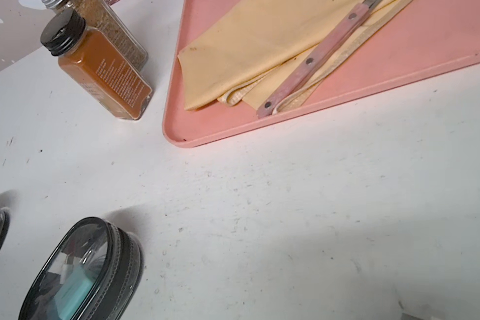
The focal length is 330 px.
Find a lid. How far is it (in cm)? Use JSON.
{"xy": [65, 29], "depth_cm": 29.0}
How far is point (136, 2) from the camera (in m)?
0.505
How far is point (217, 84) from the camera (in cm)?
30.0
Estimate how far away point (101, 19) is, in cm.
36.0
